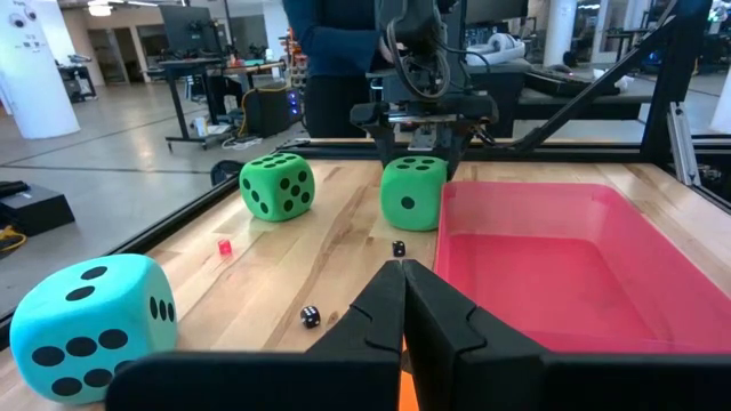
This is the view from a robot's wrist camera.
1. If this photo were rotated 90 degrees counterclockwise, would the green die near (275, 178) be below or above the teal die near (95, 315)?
above
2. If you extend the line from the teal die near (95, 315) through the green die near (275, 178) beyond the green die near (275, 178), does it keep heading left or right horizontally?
right
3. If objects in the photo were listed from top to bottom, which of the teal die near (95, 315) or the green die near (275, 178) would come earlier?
the green die
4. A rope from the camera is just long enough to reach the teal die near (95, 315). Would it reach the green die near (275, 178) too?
no
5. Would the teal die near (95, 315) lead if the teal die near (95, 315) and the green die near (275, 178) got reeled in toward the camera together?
yes
